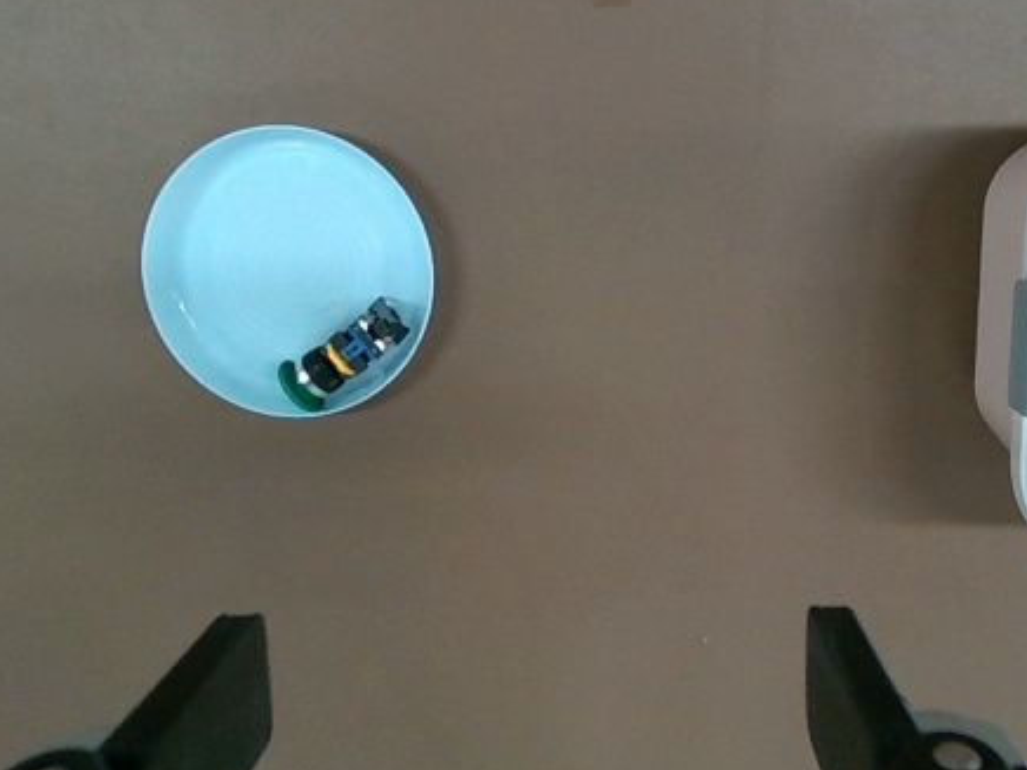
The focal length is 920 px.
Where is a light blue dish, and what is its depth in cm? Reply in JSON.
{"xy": [281, 229], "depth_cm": 58.3}
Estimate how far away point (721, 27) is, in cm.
55.0
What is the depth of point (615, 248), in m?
0.575
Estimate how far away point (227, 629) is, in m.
0.142
